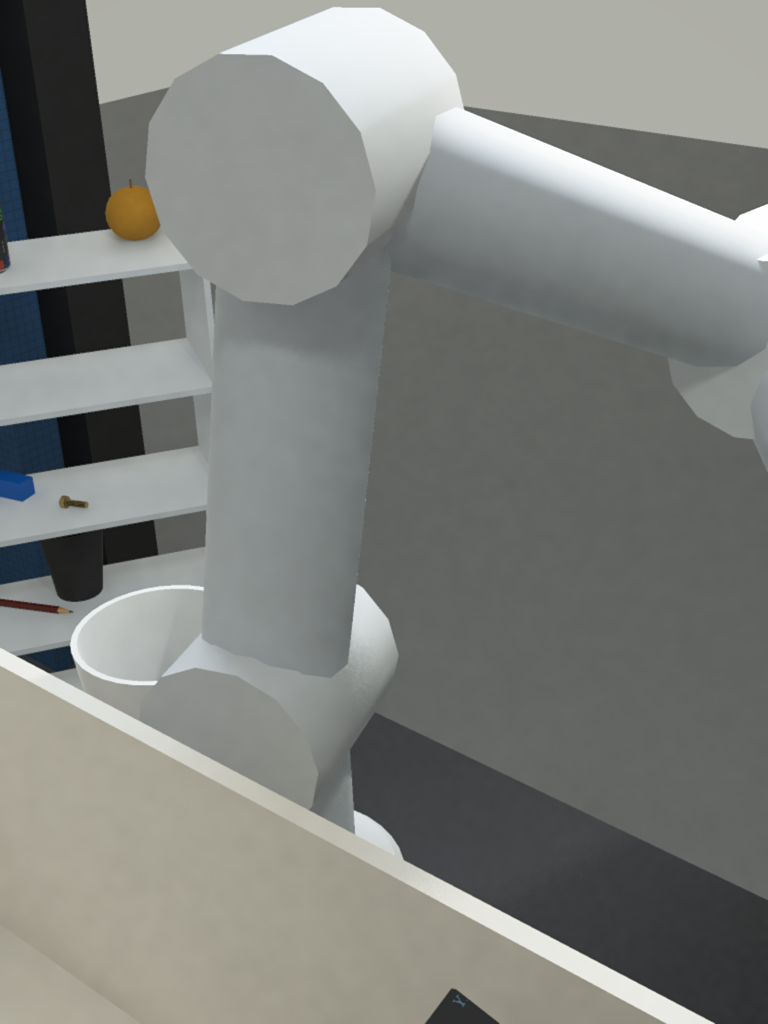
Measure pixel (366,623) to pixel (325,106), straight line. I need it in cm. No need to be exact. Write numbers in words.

twenty-five centimetres

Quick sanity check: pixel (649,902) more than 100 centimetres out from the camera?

no

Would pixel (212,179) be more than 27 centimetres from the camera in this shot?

yes

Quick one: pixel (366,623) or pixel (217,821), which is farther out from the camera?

pixel (366,623)

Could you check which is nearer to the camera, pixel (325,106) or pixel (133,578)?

pixel (325,106)

